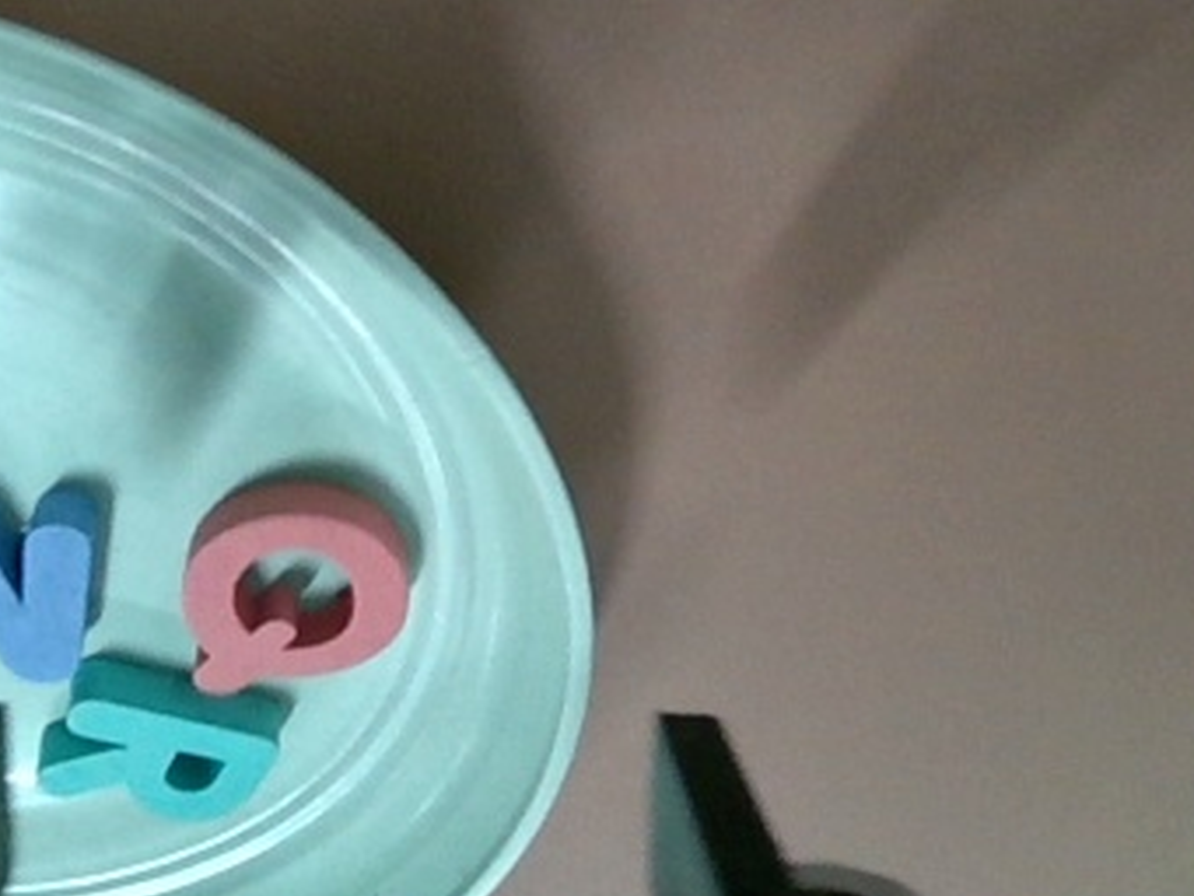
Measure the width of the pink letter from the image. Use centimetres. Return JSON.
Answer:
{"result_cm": 3.2}
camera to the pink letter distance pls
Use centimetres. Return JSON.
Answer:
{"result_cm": 19.8}
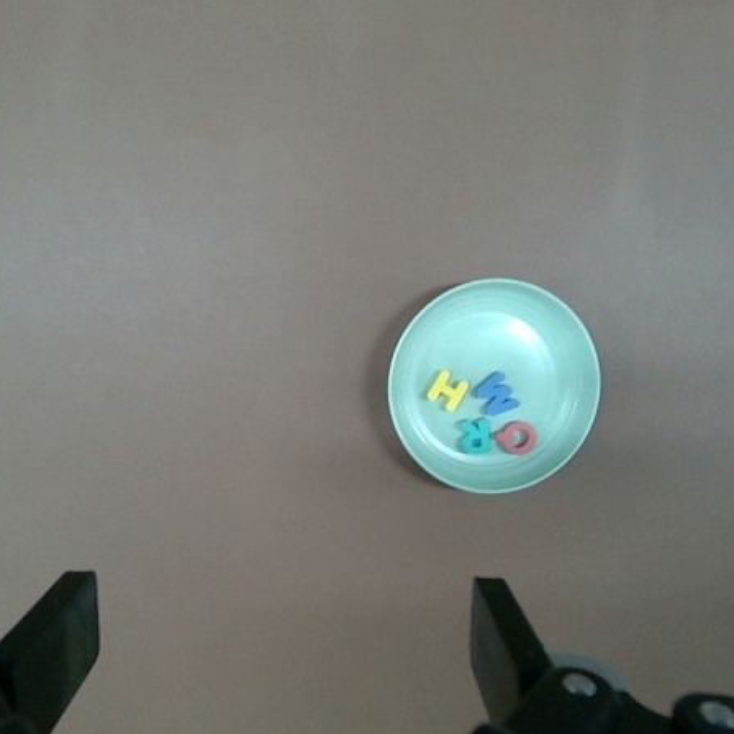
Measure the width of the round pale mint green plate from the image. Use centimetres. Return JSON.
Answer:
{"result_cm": 19.8}
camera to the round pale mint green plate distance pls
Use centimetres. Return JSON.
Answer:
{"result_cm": 60.4}
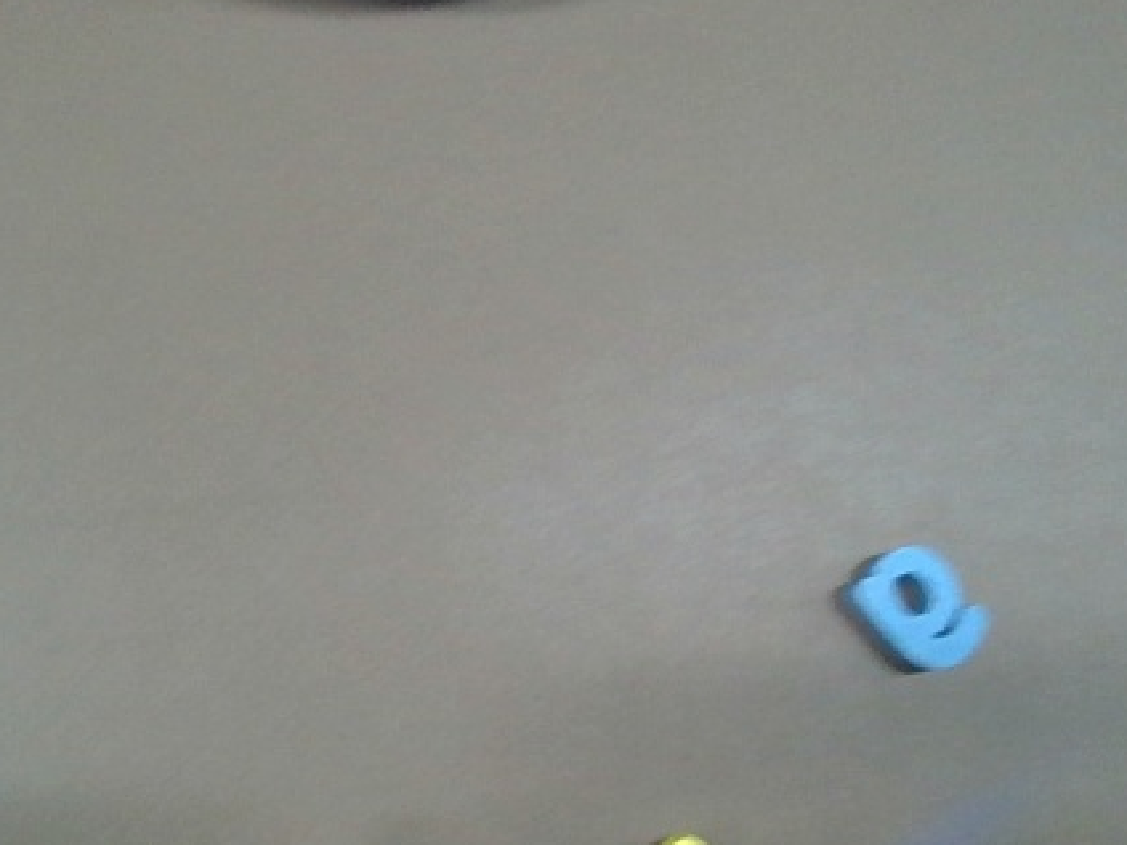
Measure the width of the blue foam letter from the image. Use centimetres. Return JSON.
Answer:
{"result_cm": 3.4}
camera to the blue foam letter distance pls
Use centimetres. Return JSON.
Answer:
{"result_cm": 25.7}
